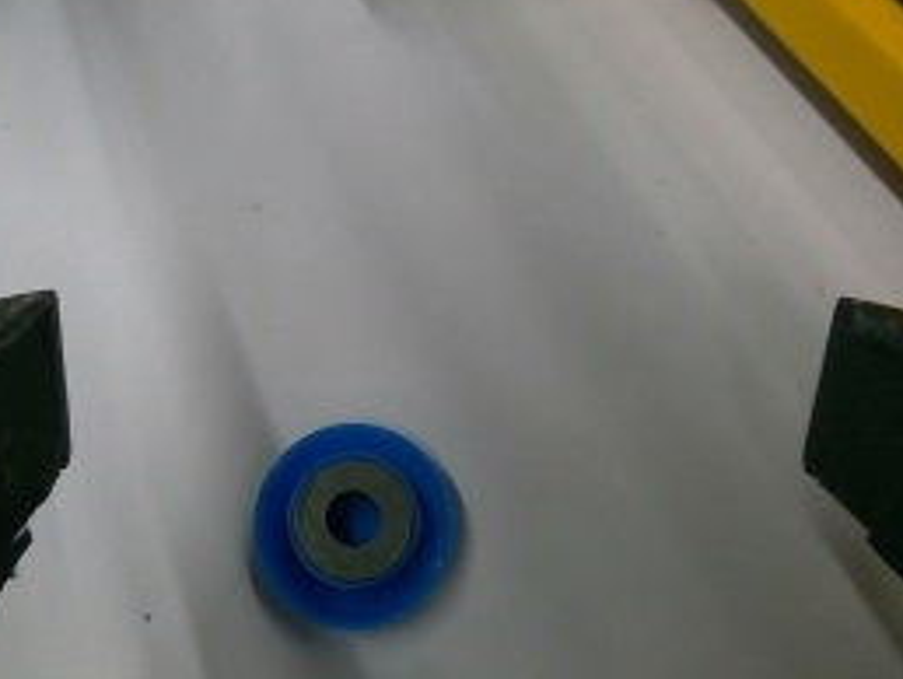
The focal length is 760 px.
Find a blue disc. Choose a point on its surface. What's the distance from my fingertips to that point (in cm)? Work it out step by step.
Where the fingertips would meet: pixel (419, 303), depth ≈ 11.2 cm
Blue disc: pixel (348, 589), depth ≈ 10.9 cm
Forward = object depth - fingertip depth = 10.9 - 11.2 = -0.3 cm
Right of the fingertips ≈ -1.0 cm
Down from the fingertips ≈ 4.1 cm
Distance = √(forward² + right² + down²) = √((-0.3)² + (-1.0)² + 4.1²) = 4.2 cm
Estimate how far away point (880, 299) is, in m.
0.136
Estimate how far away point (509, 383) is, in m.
0.130
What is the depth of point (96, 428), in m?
0.128
